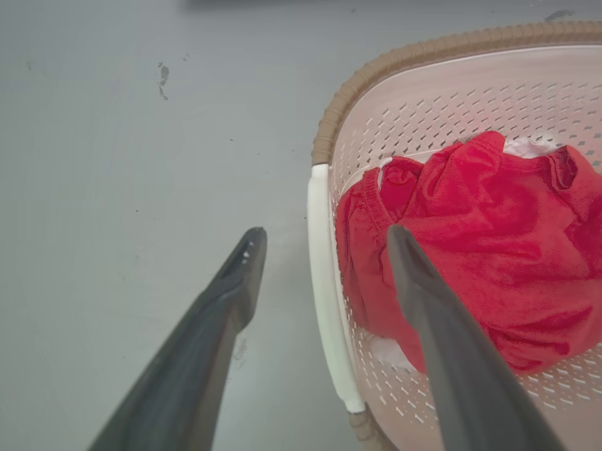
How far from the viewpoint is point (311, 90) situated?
34.6cm

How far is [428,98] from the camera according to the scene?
0.674 feet

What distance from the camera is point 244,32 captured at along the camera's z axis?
36.3cm

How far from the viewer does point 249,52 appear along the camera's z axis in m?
0.36

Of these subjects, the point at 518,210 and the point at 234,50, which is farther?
the point at 234,50

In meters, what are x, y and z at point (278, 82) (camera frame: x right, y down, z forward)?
(-0.026, -0.165, 0.351)

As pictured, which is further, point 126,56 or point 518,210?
point 126,56

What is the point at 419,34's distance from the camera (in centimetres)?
33.5

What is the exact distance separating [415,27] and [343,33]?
8.6 centimetres

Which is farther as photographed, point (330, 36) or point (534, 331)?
point (330, 36)

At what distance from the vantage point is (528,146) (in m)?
0.27

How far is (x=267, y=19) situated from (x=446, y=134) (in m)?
0.26

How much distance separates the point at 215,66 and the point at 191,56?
0.109 feet

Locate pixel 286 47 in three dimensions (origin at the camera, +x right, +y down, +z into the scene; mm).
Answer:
(-18, -210, 355)

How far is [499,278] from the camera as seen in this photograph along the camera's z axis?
234 millimetres

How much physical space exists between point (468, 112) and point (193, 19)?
0.34 m

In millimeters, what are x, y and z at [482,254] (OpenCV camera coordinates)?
(153, 24, 246)

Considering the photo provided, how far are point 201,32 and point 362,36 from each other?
0.19 meters

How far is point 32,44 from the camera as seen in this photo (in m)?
0.40

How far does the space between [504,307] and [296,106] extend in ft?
0.93

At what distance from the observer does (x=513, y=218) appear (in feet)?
0.82
